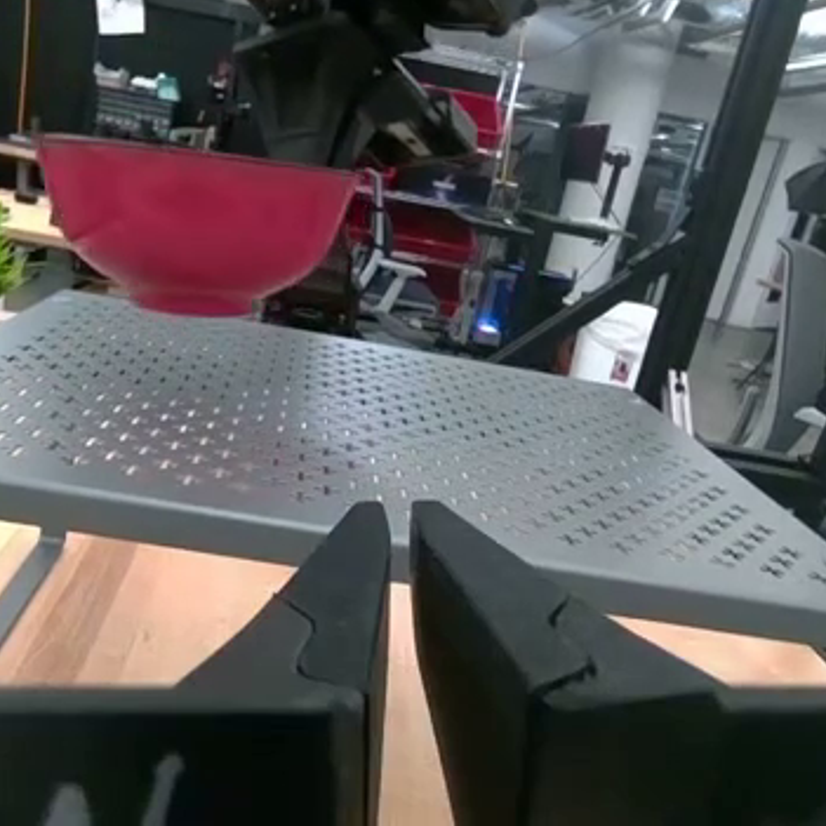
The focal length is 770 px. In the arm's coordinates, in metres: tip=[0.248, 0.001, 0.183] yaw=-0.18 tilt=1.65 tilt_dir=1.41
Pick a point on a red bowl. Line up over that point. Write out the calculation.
Red bowl: pixel (203, 227)
Where the gripper would land: (343, 793)
Gap right in the image: about -0.057 m
Gap up in the image: about 0.139 m
Image right, in the arm's axes = (cos(yaw), sin(yaw)) = (cos(-0.18), sin(-0.18)) = (0.984, -0.179)
Image up, in the arm's axes = (-sin(yaw), cos(yaw)) = (0.179, 0.984)
Move = gap right * image right + gap up * image up = -0.057 * (0.984, -0.179) + 0.139 * (0.179, 0.984) = (-0.031, 0.147) m
Goal = tip + move = (0.248, 0.001) + (-0.031, 0.147) = (0.217, 0.148) m
Distance to move = sqrt((-0.031)^2 + 0.147^2) = 0.150 m
Lined up already (within 0.02 m)? 0.150 >= 0.02, so no
